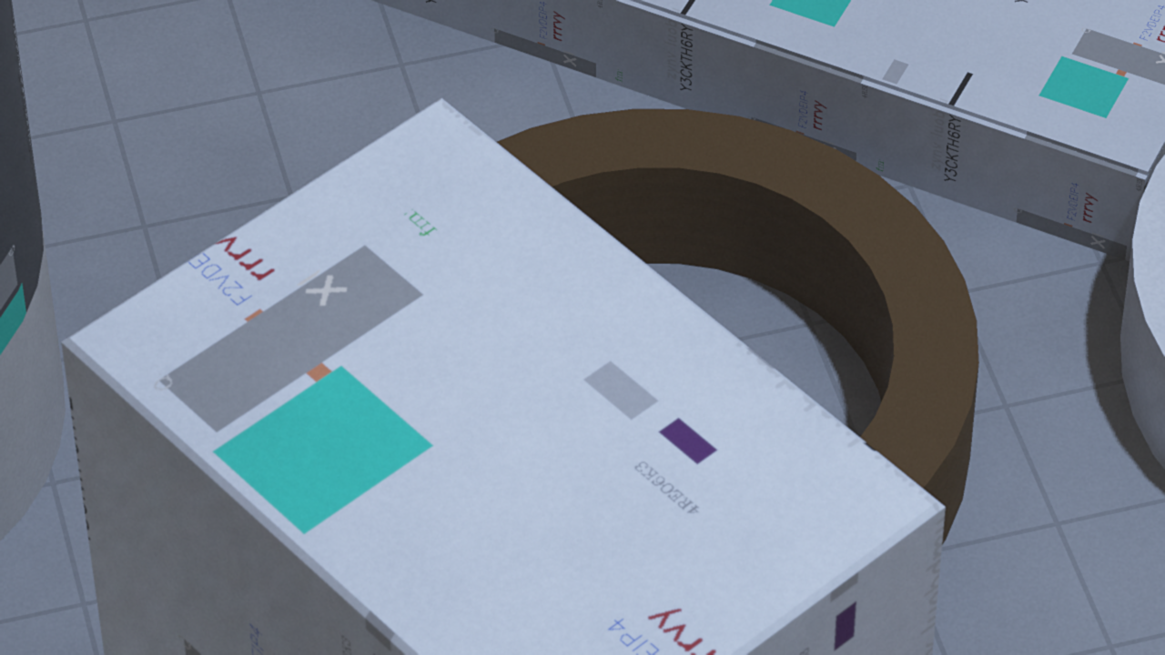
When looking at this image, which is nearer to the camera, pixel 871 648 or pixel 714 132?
pixel 871 648

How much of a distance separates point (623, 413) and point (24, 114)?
0.183 meters

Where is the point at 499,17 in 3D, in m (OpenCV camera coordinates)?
(-0.015, -0.055, 0.816)

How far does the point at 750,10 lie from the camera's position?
795mm

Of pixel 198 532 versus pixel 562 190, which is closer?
pixel 198 532

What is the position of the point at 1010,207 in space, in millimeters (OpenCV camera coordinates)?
(74, -21, 790)

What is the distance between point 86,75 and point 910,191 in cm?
14.8

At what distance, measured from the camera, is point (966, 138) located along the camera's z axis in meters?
0.783

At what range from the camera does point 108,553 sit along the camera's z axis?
59.4cm

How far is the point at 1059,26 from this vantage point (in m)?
0.792

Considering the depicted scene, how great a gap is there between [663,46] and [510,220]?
22.6 centimetres

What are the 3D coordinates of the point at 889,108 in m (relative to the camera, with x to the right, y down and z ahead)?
(0.053, -0.037, 0.786)

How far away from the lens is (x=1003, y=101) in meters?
0.781

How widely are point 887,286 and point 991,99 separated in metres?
0.048

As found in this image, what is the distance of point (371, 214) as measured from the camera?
1.905 ft

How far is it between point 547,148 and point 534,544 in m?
0.233

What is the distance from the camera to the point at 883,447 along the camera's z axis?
2.389 ft

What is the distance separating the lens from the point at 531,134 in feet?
2.537

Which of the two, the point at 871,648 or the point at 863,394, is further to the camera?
the point at 863,394

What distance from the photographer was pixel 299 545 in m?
0.545

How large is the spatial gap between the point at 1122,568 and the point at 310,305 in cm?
21.4
